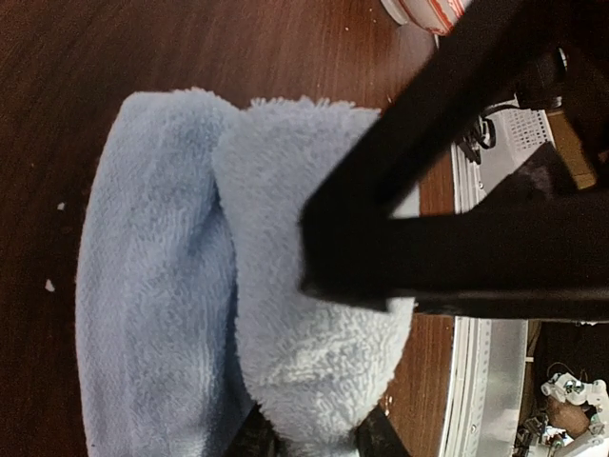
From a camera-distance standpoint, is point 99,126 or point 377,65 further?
point 377,65

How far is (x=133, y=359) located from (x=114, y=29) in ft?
0.335

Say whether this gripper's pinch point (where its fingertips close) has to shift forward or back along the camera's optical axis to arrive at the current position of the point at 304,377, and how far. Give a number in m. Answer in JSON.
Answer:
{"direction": "back", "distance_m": 0.027}

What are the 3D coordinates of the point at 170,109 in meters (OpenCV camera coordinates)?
(-0.036, -0.033, 0.072)

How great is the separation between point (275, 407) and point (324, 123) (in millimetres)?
63

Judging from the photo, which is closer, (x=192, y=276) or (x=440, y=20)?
(x=192, y=276)

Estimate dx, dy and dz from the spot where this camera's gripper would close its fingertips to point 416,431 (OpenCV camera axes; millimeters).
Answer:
(73, 85, 99)

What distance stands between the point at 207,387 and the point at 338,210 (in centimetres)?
5.3

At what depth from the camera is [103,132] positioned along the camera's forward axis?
0.252ft

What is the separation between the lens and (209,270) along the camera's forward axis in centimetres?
7.4

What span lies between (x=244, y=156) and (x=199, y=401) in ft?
0.192

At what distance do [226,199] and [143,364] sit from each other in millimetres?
43

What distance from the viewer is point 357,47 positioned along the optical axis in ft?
0.608

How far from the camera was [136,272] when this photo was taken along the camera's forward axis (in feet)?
0.215

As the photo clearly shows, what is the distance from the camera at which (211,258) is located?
0.246ft

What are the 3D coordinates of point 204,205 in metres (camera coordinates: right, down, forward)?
(-0.026, -0.008, 0.075)

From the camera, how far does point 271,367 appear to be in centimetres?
6.6

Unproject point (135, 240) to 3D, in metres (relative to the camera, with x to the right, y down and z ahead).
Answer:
(-0.041, 0.000, 0.067)

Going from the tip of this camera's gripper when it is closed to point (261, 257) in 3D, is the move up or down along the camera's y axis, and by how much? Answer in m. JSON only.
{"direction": "up", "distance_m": 0.049}

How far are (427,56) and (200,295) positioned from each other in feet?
1.121

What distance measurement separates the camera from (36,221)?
0.204 feet

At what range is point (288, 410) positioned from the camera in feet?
0.213

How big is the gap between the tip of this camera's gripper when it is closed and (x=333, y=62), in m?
0.169

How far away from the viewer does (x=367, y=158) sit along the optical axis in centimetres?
4.7

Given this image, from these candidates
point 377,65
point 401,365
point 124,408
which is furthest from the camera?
point 377,65

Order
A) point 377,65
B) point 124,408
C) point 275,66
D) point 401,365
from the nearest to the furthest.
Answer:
point 124,408 → point 275,66 → point 401,365 → point 377,65

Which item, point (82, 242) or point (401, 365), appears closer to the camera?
point (82, 242)
